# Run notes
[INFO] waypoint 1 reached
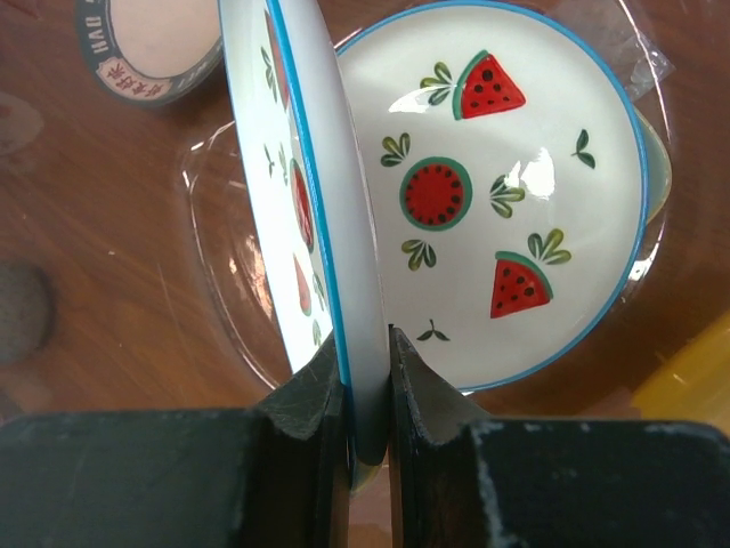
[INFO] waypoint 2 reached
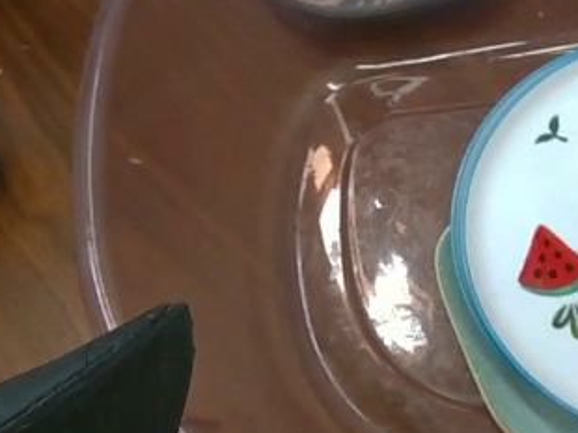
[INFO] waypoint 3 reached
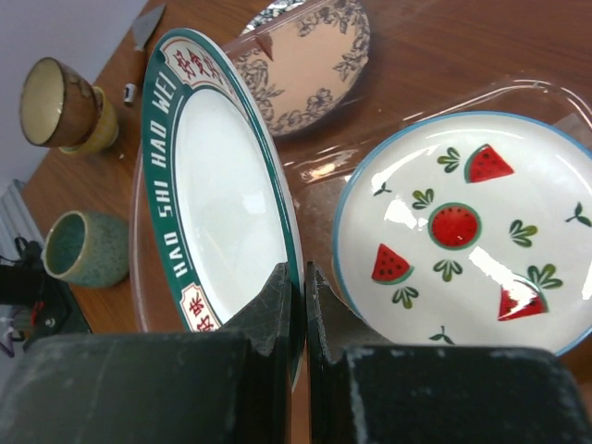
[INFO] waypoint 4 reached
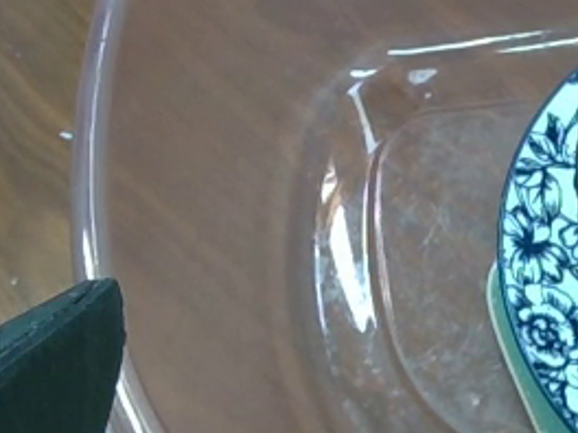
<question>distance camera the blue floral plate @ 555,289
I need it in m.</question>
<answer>0.316</answer>
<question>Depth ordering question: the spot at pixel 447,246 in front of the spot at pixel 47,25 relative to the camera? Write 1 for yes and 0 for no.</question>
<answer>1</answer>
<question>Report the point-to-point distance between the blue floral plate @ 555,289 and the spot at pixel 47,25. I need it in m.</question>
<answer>0.366</answer>
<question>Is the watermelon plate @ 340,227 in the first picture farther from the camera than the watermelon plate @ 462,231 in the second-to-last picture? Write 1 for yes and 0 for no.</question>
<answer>0</answer>
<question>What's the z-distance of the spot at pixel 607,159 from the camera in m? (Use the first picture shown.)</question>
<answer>0.188</answer>
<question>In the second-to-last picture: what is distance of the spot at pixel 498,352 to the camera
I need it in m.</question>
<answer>0.033</answer>
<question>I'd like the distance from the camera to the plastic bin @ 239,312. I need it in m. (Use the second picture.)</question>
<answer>0.436</answer>
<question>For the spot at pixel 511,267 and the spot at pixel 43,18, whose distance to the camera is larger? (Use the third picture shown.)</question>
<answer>spot at pixel 43,18</answer>
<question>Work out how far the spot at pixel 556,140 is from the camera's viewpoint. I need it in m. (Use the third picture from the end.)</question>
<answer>0.360</answer>
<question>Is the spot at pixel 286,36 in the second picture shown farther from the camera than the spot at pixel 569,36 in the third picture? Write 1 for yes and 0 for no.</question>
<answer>1</answer>
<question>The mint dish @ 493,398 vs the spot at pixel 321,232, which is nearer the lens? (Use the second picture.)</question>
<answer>mint dish @ 493,398</answer>
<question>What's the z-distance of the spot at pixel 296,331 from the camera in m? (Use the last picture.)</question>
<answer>0.418</answer>
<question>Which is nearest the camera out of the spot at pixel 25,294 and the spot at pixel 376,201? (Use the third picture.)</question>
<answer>spot at pixel 376,201</answer>
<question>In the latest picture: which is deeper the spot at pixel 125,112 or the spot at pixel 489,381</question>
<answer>spot at pixel 489,381</answer>
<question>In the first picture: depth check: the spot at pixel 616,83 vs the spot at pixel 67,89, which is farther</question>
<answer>spot at pixel 67,89</answer>
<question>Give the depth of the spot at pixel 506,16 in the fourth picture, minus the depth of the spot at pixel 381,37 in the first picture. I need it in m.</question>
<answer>0.219</answer>
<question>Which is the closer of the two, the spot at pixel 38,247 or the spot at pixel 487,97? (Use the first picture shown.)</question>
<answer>spot at pixel 487,97</answer>
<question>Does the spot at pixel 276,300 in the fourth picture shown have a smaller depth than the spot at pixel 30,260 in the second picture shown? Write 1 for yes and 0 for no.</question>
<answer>1</answer>
